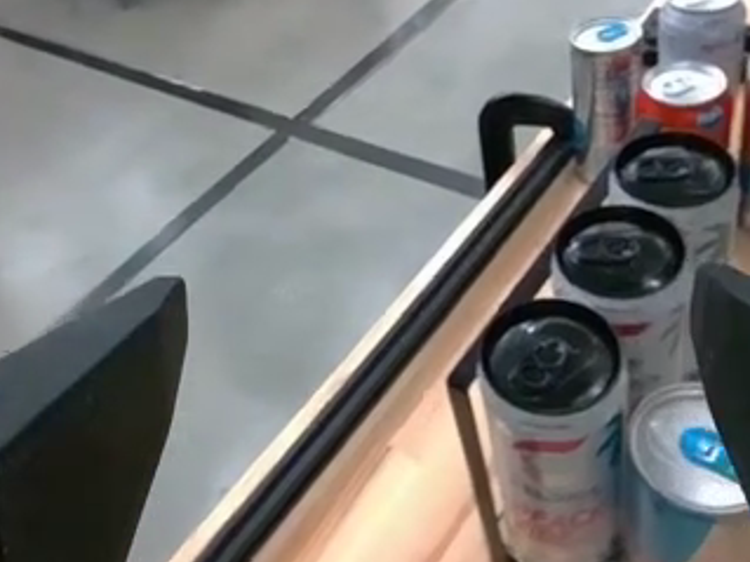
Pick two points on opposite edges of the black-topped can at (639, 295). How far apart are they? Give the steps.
True size ≈ 8.0 cm
Edges: (585, 212), (683, 362)
Size in pixels = √((683 - 585)² + (362 - 212)²) = 179 px
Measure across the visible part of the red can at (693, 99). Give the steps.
True size ≈ 6.1 cm
Edges: (643, 87), (732, 109)
Size in pixels = √((732 - 643)² + (109 - 87)²) = 92 px
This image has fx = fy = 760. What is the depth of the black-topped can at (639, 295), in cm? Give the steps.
Depth = focal length × true size / size in pixels = 760 × 8.0 / 179 = 34.0 cm
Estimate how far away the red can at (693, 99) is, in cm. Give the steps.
Depth = focal length × true size / size in pixels = 760 × 6.1 / 92 = 50.4 cm
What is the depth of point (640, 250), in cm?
32.9
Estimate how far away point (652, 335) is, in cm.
31.9
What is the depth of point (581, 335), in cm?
30.1
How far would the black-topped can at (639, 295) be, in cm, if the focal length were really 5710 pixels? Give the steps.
Depth = focal length × true size / size in pixels = 5710 × 8.0 / 179 = 255.2 cm
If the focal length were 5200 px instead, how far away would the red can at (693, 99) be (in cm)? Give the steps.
Depth = focal length × true size / size in pixels = 5200 × 6.1 / 92 = 344.8 cm
